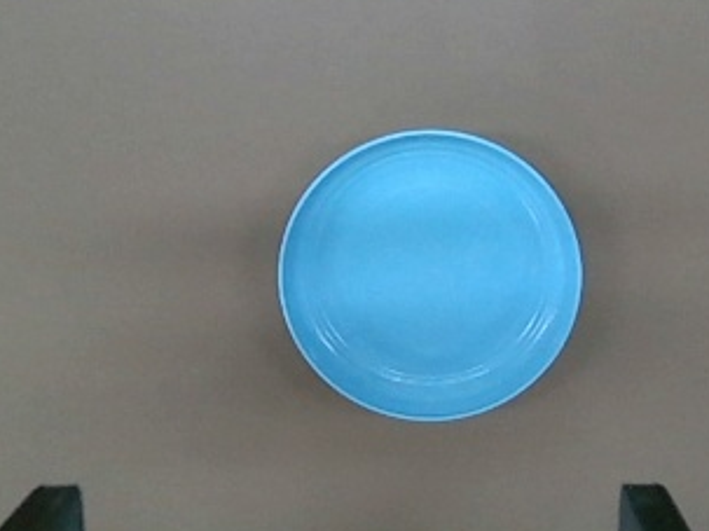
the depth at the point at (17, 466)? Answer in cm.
68.0 cm
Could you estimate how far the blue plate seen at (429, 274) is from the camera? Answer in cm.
61.4 cm
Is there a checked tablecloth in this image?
no
